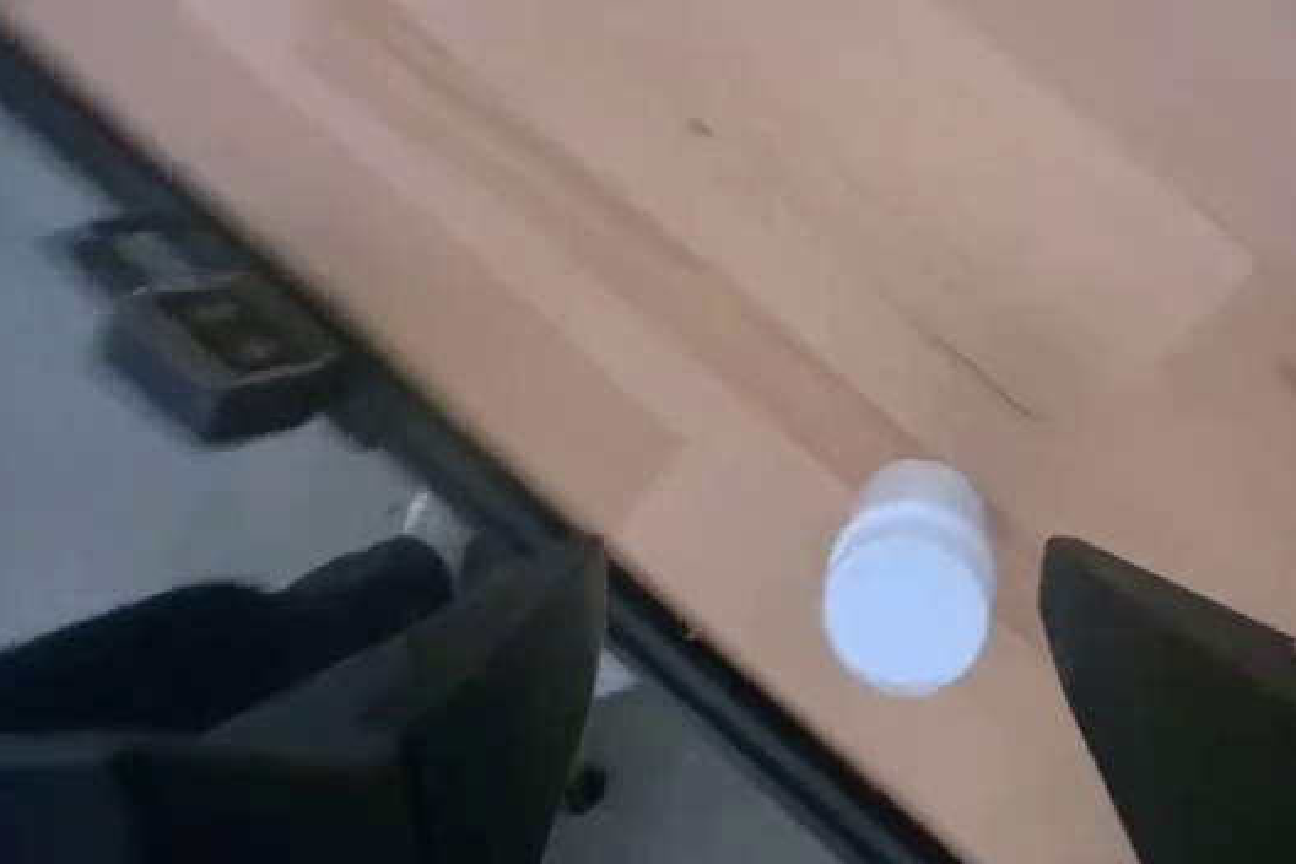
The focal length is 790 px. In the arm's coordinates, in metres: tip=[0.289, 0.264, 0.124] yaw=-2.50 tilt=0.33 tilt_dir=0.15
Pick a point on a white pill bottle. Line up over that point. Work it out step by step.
White pill bottle: pixel (911, 568)
Where the gripper would land: (924, 406)
Offset right in the picture ≈ 0.004 m
Offset up in the picture ≈ -0.026 m
Picture right, in the arm's axes = (cos(yaw), sin(yaw)) = (cos(-2.50), sin(-2.50)) = (-0.801, -0.598)
Picture up, in the arm's axes = (-sin(yaw), cos(yaw)) = (0.598, -0.801)
Move = offset right × picture right + offset up × picture up = 0.004 × (-0.801, -0.598) + (-0.026) × (0.598, -0.801) = (-0.019, 0.018) m
Target = tip + move = (0.289, 0.264) + (-0.019, 0.018) = (0.270, 0.282) m
Length of the move = √((-0.019)² + 0.018²) = 0.026 m
Lined up to begin with (within 0.02 m)? 0.026 ≥ 0.02, so no
